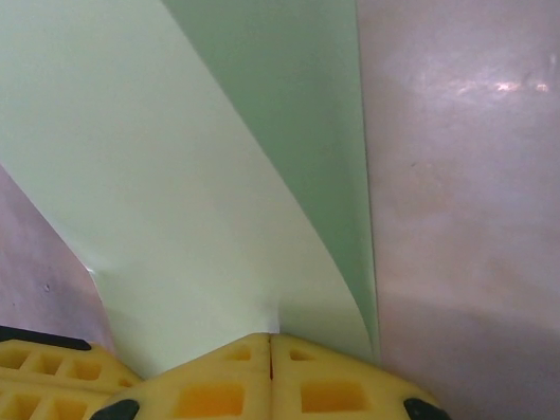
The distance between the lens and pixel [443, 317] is 0.07 meters.
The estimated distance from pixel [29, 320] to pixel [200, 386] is 0.17 meters.
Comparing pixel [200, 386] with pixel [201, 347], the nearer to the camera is pixel [200, 386].
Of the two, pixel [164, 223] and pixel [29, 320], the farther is pixel [29, 320].
